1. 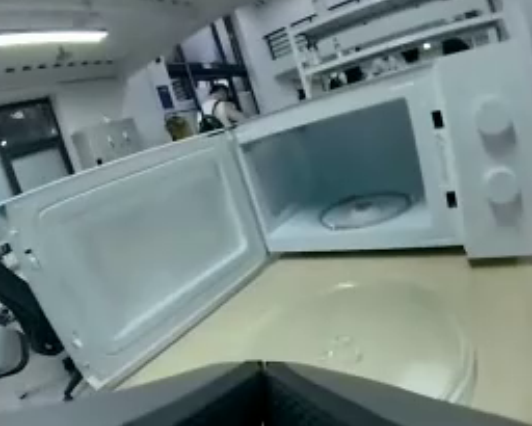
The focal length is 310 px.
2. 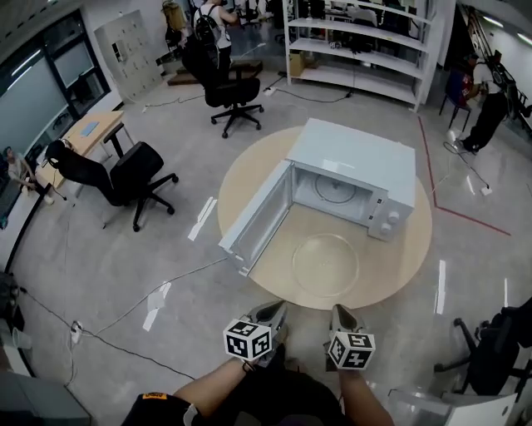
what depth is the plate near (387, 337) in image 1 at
30.7 cm
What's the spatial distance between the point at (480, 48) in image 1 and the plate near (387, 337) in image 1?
31.3 cm
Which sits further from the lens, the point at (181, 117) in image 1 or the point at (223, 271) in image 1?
the point at (181, 117) in image 1
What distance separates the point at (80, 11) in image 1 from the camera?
270.0 cm
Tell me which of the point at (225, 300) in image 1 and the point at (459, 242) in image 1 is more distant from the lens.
the point at (225, 300) in image 1
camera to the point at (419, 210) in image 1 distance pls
46.4 cm
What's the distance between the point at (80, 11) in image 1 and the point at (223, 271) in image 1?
367.1 cm
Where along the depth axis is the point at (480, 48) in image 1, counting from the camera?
25.8 cm
